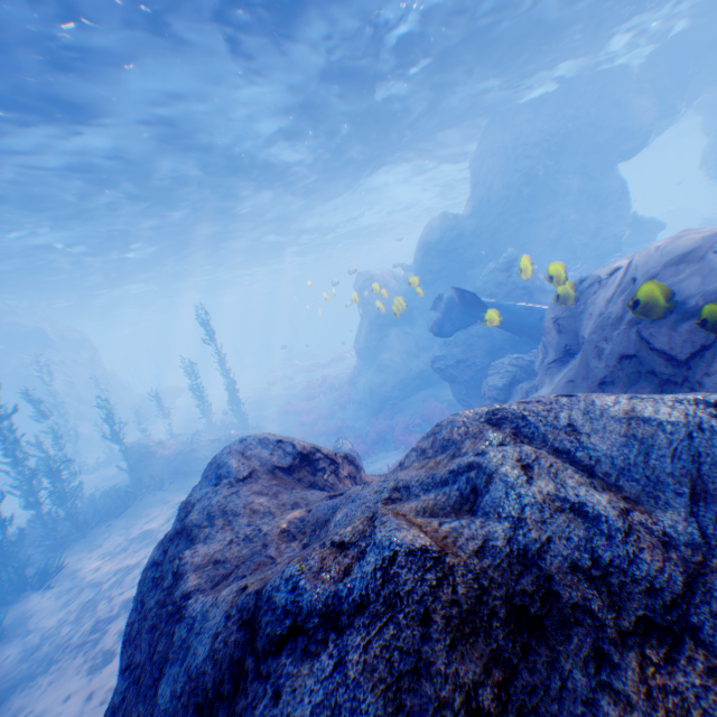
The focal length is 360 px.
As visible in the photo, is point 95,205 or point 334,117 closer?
point 334,117

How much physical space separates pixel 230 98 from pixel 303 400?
1805 centimetres

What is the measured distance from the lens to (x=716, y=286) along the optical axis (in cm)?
405

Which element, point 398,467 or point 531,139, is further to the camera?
point 531,139

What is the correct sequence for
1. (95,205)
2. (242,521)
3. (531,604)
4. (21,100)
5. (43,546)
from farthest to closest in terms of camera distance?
(95,205) > (43,546) > (21,100) > (242,521) > (531,604)

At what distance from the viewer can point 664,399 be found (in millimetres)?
2490

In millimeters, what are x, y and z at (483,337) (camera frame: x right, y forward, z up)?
(5425, 15570, 900)

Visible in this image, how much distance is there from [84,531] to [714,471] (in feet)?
53.5

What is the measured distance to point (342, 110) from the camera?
49.4 ft

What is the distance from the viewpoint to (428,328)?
14.4m

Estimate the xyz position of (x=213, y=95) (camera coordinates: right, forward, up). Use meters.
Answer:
(-4.79, 11.84, 8.67)

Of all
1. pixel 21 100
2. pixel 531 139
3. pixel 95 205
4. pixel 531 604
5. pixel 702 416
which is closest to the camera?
pixel 531 604

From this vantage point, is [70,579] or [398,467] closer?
[398,467]

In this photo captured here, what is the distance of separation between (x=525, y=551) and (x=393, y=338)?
797 inches

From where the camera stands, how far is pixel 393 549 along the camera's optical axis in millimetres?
1523

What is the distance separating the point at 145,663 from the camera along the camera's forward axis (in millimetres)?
2426

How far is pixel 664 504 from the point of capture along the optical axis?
6.37ft

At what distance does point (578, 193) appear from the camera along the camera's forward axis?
816 inches

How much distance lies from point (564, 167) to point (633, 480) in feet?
78.7

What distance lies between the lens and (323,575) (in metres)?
1.51

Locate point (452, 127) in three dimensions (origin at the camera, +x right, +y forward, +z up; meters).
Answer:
(5.28, 20.22, 13.05)

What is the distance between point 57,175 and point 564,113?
78.3 feet

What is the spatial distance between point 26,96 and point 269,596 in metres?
14.3
